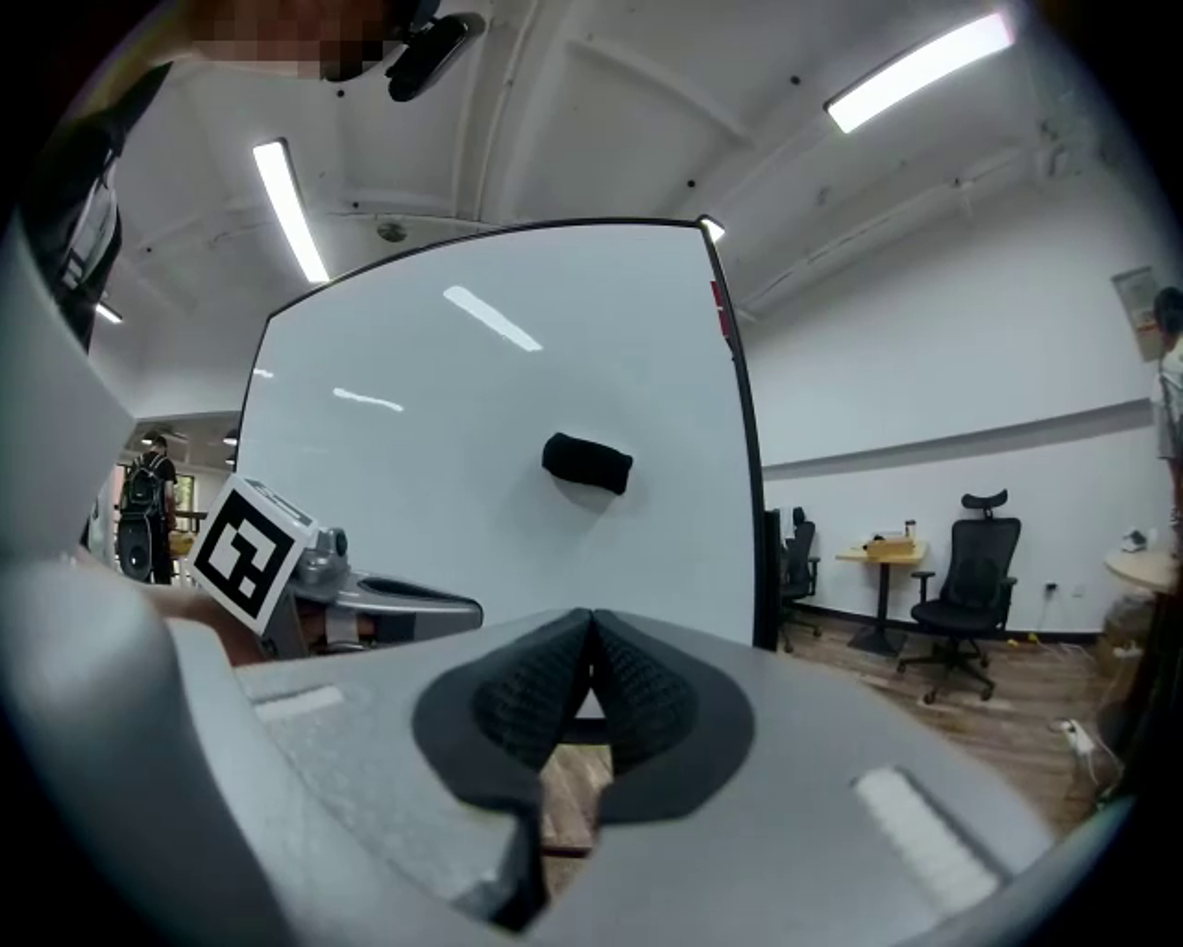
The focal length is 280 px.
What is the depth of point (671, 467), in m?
0.39
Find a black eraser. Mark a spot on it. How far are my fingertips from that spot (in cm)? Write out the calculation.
Where the fingertips would meet: pixel (576, 604), depth ≈ 10.7 cm
Black eraser: pixel (588, 463), depth ≈ 35.6 cm
Forward = object depth - fingertip depth = 35.6 - 10.7 = 24.9 cm
Right of the fingertips ≈ 0.1 cm
Down from the fingertips ≈ -6.5 cm
Straight-line distance = sqrt(forward^2 + right^2 + down^2) = sqrt(24.9^2 + 0.1^2 + (-6.5)^2) = 25.7 cm
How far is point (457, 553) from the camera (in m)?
0.38
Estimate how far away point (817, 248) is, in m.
1.55
